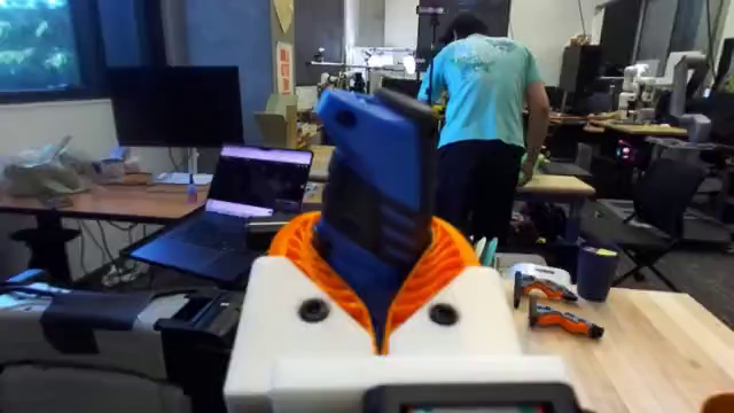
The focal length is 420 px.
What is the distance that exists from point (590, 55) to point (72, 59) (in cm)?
554.5

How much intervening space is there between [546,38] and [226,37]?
13.771 feet

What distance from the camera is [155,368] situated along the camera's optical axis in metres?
0.35

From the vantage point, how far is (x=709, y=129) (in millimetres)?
3810

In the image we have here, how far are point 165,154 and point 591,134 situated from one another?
502.6cm

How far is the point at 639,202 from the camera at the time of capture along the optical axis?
2.72 metres

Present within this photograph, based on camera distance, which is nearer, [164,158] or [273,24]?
[164,158]

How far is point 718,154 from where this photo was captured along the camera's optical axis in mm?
4033

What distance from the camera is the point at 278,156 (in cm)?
106.3

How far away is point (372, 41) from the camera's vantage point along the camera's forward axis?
214.06 inches

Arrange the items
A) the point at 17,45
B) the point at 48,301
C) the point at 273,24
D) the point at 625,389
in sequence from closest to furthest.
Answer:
the point at 48,301, the point at 625,389, the point at 17,45, the point at 273,24

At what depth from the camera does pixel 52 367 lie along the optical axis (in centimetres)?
36.4

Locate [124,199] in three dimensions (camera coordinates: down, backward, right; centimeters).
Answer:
(-0.5, -154.0, -91.0)

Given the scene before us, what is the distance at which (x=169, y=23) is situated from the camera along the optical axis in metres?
3.41

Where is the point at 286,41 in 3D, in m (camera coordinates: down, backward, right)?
(-1.248, -3.298, -0.677)

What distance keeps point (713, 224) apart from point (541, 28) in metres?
3.14

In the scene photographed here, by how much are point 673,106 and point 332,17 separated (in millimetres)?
3779

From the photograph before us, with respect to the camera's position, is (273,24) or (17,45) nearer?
(17,45)

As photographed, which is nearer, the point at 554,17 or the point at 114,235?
the point at 114,235

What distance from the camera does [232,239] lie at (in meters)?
0.99

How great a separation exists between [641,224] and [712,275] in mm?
638

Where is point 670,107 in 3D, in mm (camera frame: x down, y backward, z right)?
(-932, -4183, 2976)

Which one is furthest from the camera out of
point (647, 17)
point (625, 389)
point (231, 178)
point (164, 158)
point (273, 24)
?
point (647, 17)
